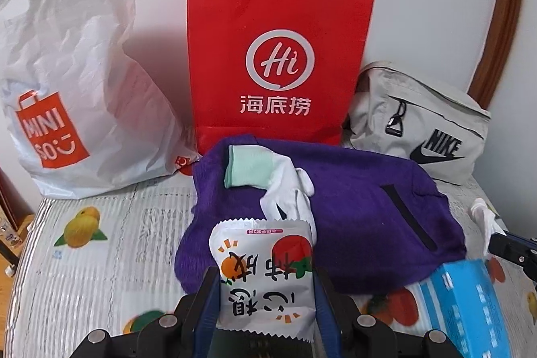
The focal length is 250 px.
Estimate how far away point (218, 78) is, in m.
0.276
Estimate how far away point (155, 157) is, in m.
0.294
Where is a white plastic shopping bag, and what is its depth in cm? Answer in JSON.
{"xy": [81, 93], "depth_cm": 16.4}
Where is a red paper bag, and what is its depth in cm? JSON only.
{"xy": [278, 64], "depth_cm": 26.7}
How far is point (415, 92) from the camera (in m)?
0.325
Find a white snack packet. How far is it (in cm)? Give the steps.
Location: (266, 278)
Opposite edges: (259, 219), (266, 335)
Size in pixels = sqrt((266 - 259)^2 + (335 - 219)^2) = 116 px
Actual size ≈ 5.7 cm
Distance from the camera = focal length * actual size / size in pixels = 250 * 5.7 / 116 = 12.3 cm
